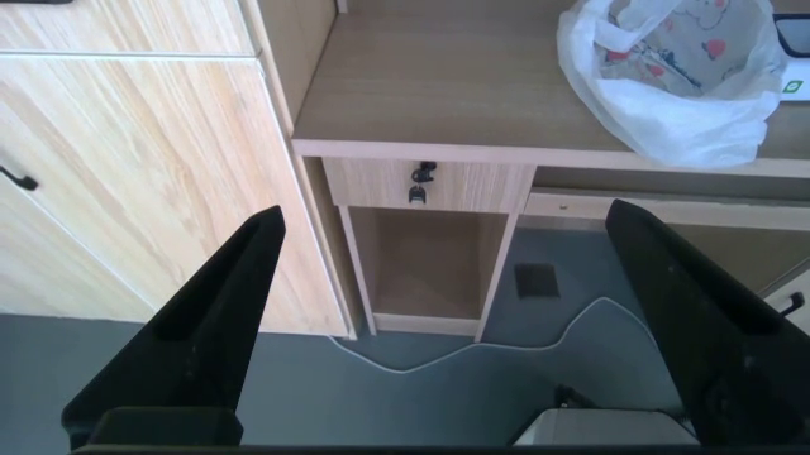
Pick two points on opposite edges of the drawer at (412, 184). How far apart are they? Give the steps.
Actual span ~ 29.2 cm
Endpoints: (330, 181), (528, 189)
Apparent span = sqrt((528 - 330)**2 + (189 - 181)**2) = 198 px
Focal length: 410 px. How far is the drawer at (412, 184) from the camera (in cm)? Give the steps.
Depth = focal length * actual span / apparent span = 410 * 29.2 / 198 = 60.5 cm
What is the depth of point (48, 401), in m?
1.04
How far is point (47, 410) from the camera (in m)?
1.03
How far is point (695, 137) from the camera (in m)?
0.47
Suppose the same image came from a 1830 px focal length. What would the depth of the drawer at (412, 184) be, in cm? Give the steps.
Depth = focal length * actual span / apparent span = 1830 * 29.2 / 198 = 269.9 cm
